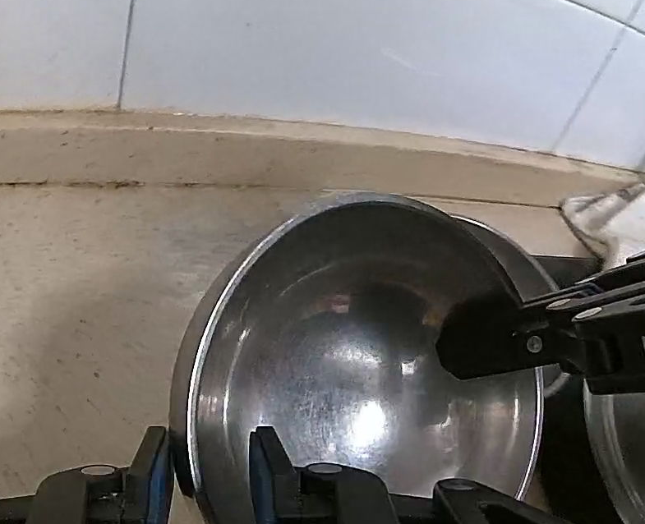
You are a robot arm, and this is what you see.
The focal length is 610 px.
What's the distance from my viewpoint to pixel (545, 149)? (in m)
0.464 m.

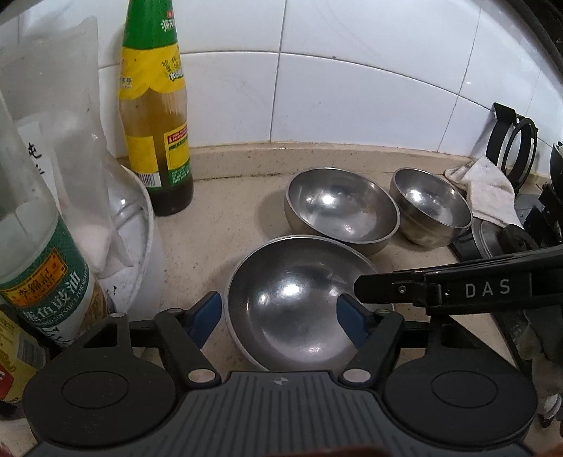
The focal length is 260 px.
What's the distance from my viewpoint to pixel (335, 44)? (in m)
0.256 m.

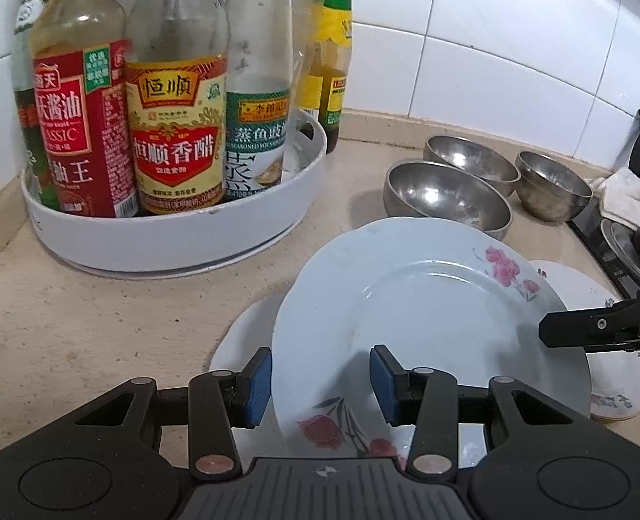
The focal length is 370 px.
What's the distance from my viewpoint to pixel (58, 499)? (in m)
0.040 m.

